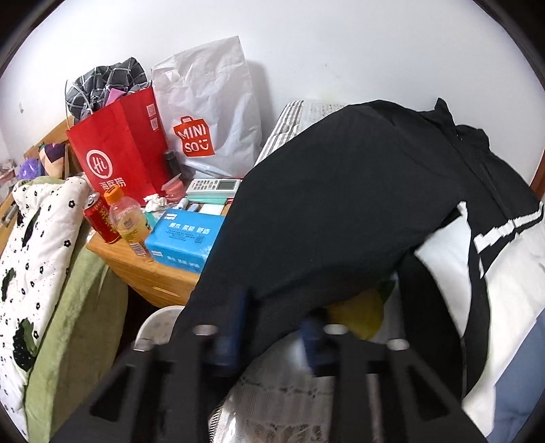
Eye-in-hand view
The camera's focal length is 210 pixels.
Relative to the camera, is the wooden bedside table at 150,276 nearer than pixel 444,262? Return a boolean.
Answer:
False
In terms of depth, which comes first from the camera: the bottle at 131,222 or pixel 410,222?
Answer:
Pixel 410,222 is in front.
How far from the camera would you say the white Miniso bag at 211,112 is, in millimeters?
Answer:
Estimated at 349 mm.
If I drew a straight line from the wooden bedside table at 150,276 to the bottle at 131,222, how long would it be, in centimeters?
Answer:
roughly 14 cm
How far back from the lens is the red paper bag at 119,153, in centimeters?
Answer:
The depth is 33 cm.
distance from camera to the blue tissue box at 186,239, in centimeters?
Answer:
30 cm from the camera.
